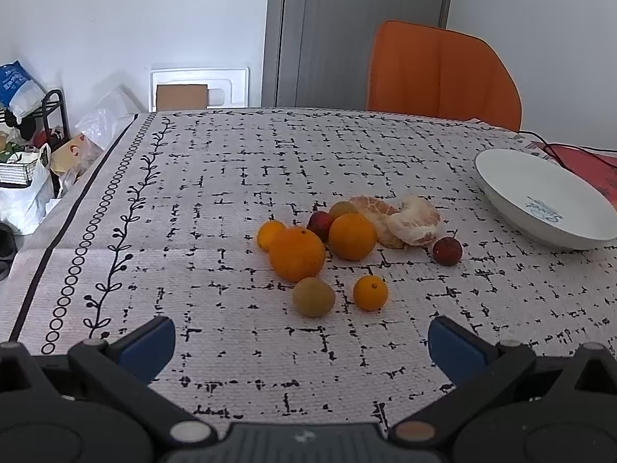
With the camera turned upside down around its lens axis, which side of the yellow-green fruit located at (314,299) would the red fruit located at (446,253) be on, right or left?
Options: right | left
left
Which direction, left or right, must x grow across the image so that the red fruit located at (446,253) gets a smaller x than the yellow-green fruit located at (314,299)?
Options: right | left
left
